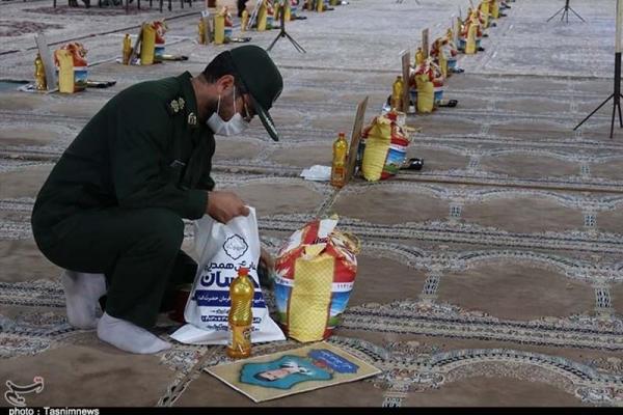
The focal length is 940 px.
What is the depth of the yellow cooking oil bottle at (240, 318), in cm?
286.1
